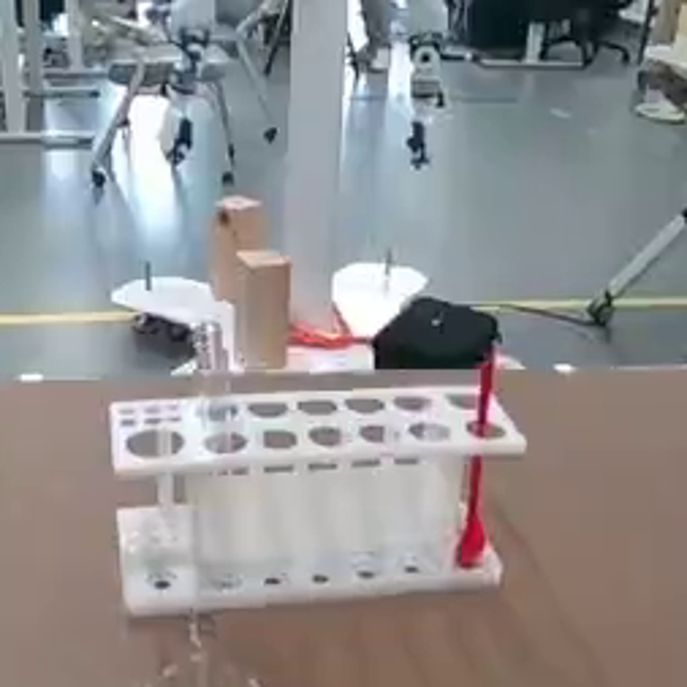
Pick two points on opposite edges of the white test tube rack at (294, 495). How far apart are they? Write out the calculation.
Real size ≈ 21.3 cm
Opposite edges: (123, 509), (464, 486)
Size in the image = √((464 - 123)² + (509 - 486)²) = 342 px
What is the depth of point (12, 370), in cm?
257.8
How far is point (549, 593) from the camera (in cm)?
61.1
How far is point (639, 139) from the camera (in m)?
4.940
